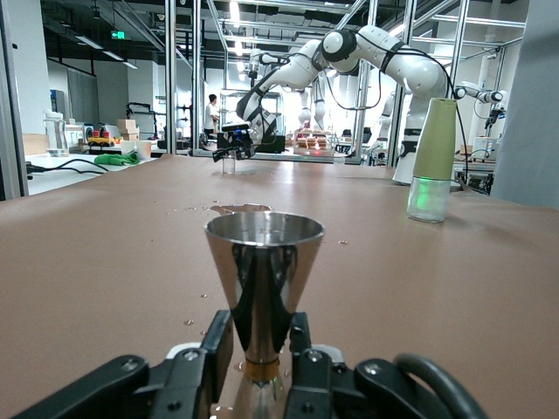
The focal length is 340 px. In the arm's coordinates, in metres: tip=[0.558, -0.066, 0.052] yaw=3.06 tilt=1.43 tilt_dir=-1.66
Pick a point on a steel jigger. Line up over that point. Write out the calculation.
Steel jigger: pixel (264, 279)
Where the gripper would land: (260, 341)
Gap right in the picture ≈ 0.002 m
Gap up in the picture ≈ -0.040 m (measured in the arm's xy plane; from this camera angle, the point appears above the landing spot)
Picture right, in the arm's axes = (cos(yaw), sin(yaw)) = (cos(3.06), sin(3.06)) = (-0.997, 0.082)
Picture up, in the arm's axes = (-sin(yaw), cos(yaw)) = (-0.082, -0.997)
Move = gap right × picture right + gap up × picture up = 0.002 × (-0.997, 0.082) + (-0.040) × (-0.082, -0.997) = (0.001, 0.040) m
Goal = tip + move = (0.558, -0.066) + (0.001, 0.040) = (0.559, -0.026) m
Distance to move = √(0.001² + 0.040²) = 0.040 m
Already lined up (within 0.02 m)? 0.040 ≥ 0.02, so no
